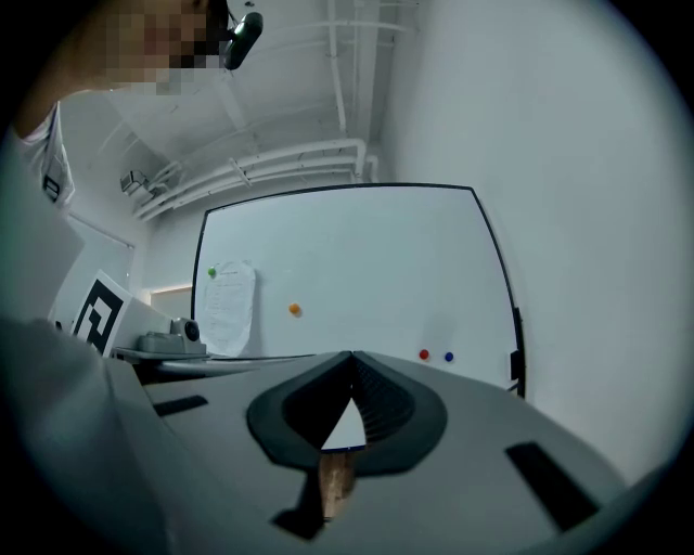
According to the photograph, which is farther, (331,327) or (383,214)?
(383,214)

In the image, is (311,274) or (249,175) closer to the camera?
(311,274)

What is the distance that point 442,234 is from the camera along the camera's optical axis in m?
0.542

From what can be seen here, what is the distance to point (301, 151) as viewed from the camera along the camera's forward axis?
4.455 feet

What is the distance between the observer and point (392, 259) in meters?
0.506

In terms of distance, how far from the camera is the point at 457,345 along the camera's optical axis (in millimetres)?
445

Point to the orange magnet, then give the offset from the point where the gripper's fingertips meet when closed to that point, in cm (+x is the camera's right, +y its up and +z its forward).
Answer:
[295,310], offset (-14.7, -5.0, 34.0)

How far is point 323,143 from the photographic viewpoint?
133.6cm

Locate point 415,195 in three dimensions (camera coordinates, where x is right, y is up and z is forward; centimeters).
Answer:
(25.8, 30.8, 58.0)

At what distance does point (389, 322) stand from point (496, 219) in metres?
0.656

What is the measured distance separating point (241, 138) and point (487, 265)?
267.9 cm

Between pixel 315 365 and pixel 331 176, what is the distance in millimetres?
2137

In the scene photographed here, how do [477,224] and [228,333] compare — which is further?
[477,224]

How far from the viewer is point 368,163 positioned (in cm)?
159.8

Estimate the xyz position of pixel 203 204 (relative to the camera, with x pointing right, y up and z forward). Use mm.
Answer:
(-2051, 981, 1737)

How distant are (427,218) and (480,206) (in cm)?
32.2

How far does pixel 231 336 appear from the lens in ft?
1.334

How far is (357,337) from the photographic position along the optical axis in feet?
1.450
